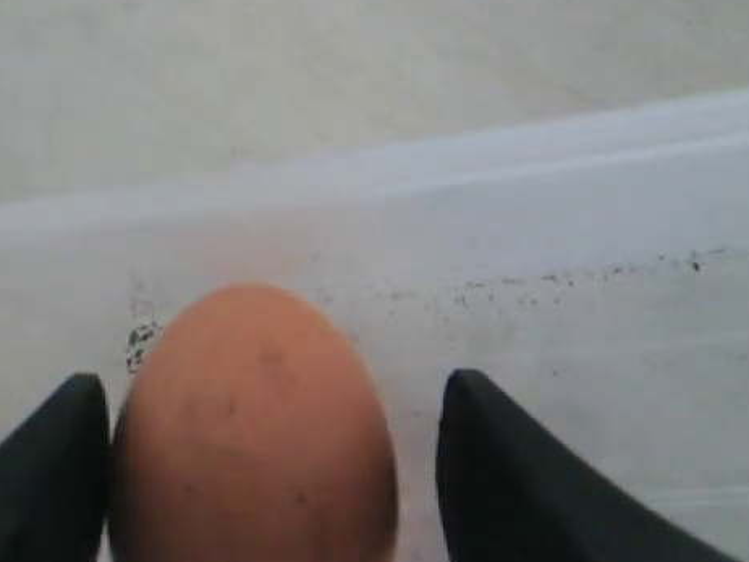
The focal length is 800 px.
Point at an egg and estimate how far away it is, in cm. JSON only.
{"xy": [254, 501], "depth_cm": 9.4}
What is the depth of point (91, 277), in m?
0.17
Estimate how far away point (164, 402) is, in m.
0.10
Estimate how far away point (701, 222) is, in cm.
14.0
